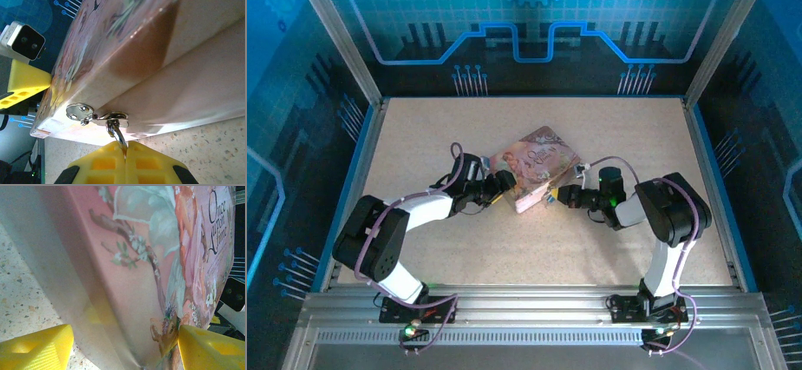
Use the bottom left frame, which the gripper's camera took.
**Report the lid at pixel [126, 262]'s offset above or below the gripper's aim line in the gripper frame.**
Moving 53 mm up aligns it.

